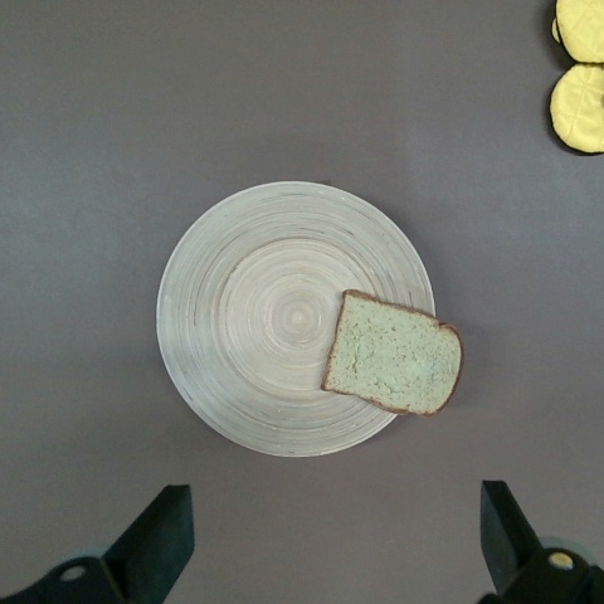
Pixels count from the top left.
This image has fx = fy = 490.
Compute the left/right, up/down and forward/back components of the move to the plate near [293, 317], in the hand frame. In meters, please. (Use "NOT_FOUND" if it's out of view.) left by 0.078 metres, up by 0.016 metres and forward by 0.399 metres
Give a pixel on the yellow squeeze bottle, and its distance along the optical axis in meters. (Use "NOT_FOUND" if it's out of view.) NOT_FOUND
